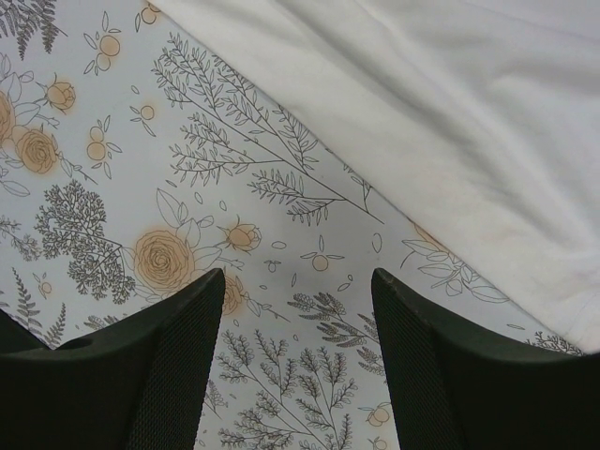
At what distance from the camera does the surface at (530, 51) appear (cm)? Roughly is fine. about 17 cm
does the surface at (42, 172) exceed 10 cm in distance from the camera yes
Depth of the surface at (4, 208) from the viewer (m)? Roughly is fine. about 0.24 m
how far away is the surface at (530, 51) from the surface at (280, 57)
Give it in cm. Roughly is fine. about 12 cm
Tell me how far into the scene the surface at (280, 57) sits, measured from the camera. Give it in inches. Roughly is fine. about 8 in
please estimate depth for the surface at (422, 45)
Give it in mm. about 180 mm
